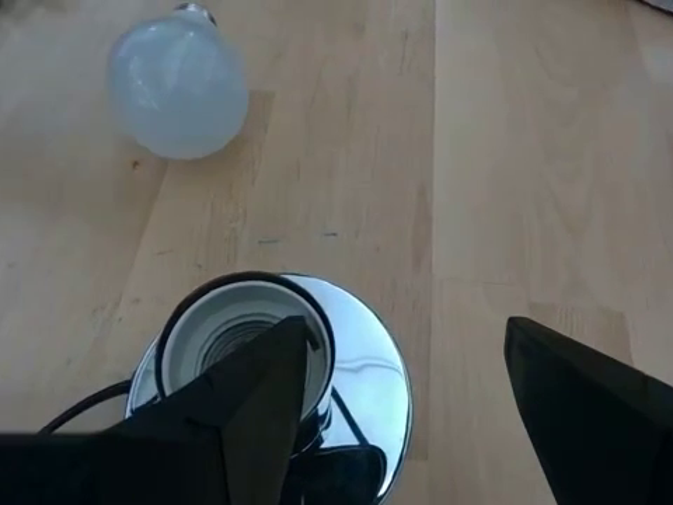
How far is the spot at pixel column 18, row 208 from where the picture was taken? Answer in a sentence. Its depth is about 8.5 in.
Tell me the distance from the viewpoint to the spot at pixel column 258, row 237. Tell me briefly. About 8.3 in from the camera.
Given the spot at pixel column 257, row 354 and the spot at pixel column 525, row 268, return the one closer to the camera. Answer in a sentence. The closer one is the spot at pixel column 257, row 354.
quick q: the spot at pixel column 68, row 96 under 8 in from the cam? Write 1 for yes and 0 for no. 0
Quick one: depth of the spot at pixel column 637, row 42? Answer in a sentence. The camera is 11.0 in from the spot at pixel column 637, row 42.
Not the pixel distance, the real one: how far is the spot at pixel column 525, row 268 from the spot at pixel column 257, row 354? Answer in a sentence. My estimate is 6.3 in.
